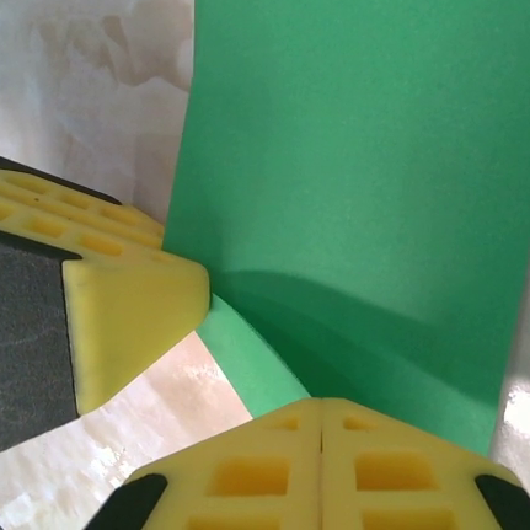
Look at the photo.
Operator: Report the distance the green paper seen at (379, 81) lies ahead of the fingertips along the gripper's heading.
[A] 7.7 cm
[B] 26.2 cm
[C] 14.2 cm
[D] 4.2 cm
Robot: [D]
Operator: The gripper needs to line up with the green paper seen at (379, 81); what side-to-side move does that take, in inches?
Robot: 0.5 in right
